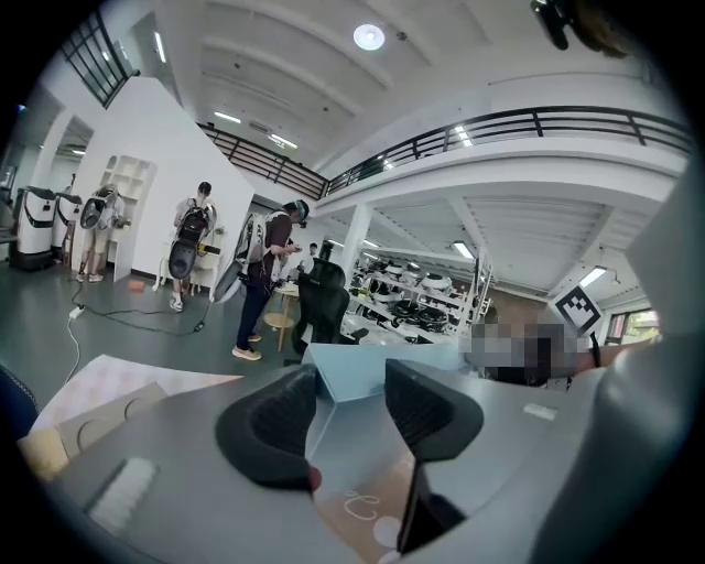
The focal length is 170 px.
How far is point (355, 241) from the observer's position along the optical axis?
2.851 metres

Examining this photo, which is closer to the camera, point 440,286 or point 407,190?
point 440,286

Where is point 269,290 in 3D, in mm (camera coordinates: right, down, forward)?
(-748, 90, 1414)

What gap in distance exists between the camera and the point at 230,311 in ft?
7.268

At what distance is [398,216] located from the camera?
3.545 meters

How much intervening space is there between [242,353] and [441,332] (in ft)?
7.026

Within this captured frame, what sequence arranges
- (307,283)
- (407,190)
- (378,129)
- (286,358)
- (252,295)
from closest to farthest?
(307,283), (252,295), (286,358), (407,190), (378,129)

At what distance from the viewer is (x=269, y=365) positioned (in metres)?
1.419

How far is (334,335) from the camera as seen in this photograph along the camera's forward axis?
1206 mm

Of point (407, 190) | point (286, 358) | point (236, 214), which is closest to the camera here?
point (286, 358)

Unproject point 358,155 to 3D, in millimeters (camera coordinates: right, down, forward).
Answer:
(241, -4406, 5045)

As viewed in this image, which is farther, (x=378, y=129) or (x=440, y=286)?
(x=378, y=129)

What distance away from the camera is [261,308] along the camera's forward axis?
4.714ft

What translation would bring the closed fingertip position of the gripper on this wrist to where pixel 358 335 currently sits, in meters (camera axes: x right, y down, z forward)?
(0.050, 0.415, 1.253)

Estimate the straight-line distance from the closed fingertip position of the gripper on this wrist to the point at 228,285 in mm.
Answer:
1664

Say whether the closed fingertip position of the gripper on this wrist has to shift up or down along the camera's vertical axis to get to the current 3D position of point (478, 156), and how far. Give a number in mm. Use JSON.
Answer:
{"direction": "up", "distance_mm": 1329}

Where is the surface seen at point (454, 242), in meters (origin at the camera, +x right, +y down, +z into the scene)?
(1.994, -0.730, 2.881)

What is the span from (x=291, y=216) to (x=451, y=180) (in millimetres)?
1778

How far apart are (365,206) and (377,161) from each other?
1362 mm

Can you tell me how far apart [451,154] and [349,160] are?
5124 millimetres

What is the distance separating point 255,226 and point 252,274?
41.6 cm

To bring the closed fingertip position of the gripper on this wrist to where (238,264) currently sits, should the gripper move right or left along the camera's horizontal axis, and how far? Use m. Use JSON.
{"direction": "left", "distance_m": 1.035}

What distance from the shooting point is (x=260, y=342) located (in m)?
1.747

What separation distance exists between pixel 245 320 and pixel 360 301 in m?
1.598

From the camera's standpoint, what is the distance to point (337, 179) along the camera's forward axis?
450.5 centimetres

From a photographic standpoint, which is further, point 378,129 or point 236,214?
point 378,129

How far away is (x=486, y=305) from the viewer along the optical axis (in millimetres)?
4934
